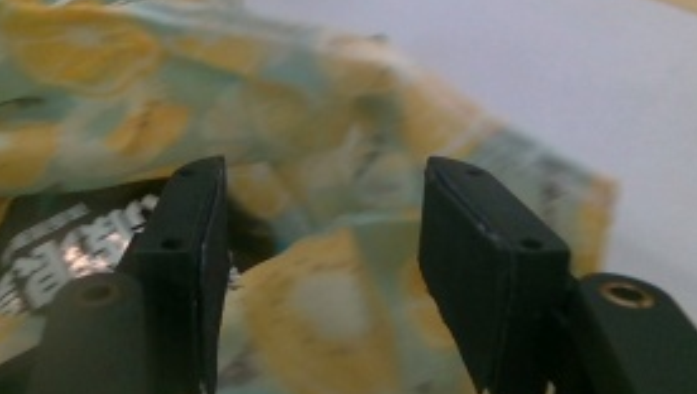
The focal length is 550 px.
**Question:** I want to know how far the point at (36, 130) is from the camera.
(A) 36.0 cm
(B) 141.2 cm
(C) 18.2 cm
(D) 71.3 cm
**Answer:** (C)

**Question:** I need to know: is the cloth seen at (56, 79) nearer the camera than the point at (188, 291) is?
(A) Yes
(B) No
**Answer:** (B)

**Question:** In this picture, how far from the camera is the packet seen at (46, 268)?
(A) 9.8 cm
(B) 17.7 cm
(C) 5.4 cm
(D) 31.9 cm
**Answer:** (B)

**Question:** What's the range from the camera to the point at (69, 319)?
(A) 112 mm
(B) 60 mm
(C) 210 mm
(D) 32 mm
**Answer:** (B)

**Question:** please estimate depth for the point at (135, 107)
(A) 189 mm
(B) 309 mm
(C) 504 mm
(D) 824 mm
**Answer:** (A)

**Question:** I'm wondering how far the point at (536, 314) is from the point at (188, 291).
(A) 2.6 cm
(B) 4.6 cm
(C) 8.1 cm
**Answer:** (B)

